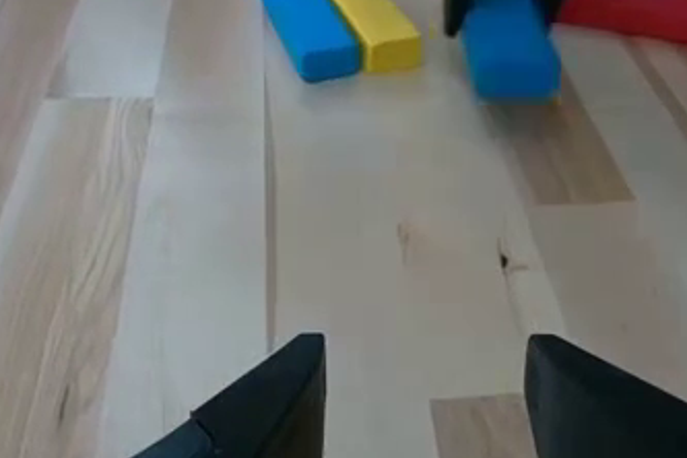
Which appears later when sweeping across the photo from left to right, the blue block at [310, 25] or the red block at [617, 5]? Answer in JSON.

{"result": "the red block"}

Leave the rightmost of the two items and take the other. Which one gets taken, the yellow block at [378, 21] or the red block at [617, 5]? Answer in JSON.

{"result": "the yellow block"}

